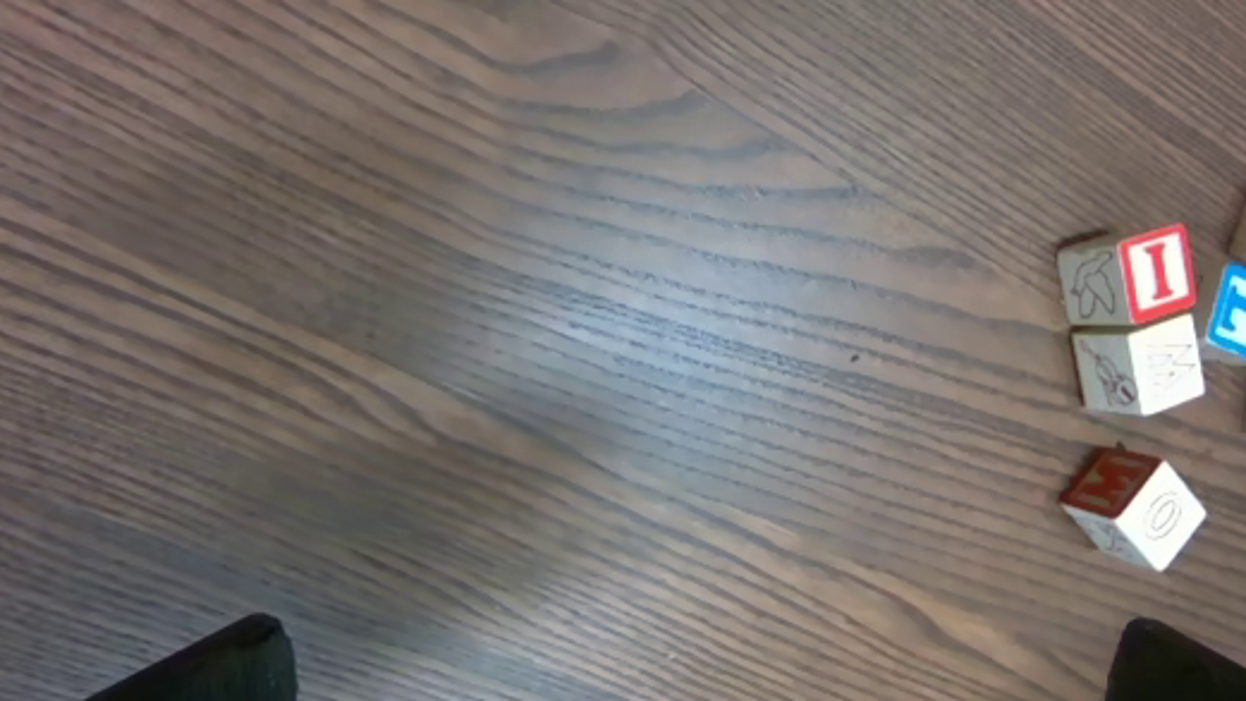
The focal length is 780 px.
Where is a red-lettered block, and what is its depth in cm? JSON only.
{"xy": [1130, 503], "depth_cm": 27.4}
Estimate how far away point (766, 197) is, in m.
0.262
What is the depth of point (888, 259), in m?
0.276
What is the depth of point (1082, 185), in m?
0.297
